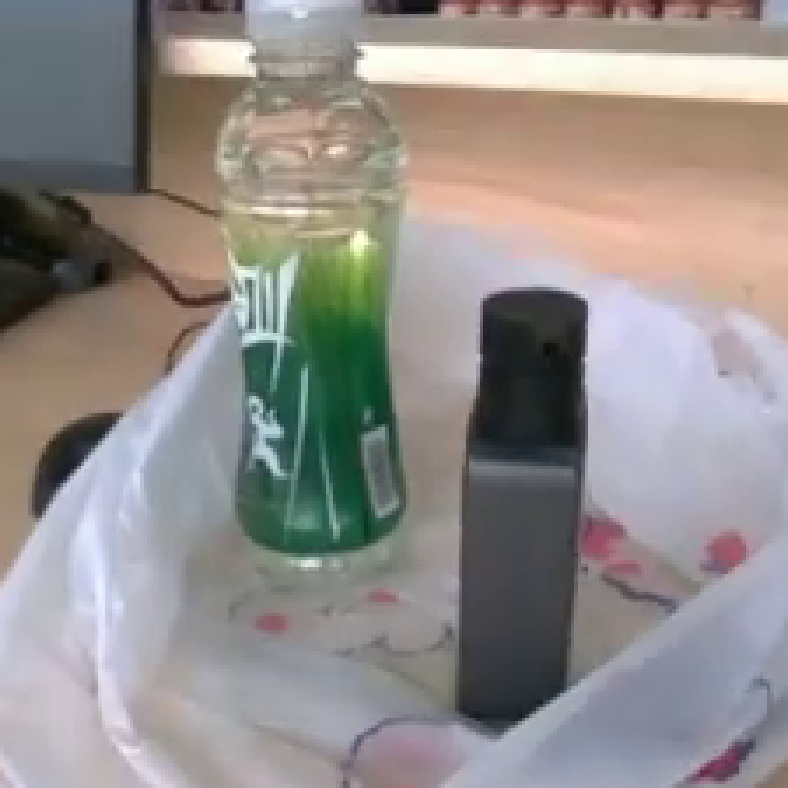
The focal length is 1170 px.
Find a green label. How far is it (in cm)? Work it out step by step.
Location: (320, 446)
Edges: (246, 397), (389, 392)
Span in the image = √((389 − 246)² + (397 − 392)²) = 143 px
Real span ≈ 5.4 cm
Distance = focal length × real span ÷ span in the image = 1170 × 5.4 ÷ 143 = 44.2 cm
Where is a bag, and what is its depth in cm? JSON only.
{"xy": [218, 726], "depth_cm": 37.3}
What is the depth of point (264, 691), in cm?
39.9
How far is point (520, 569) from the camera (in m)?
0.36
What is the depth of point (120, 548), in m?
0.40
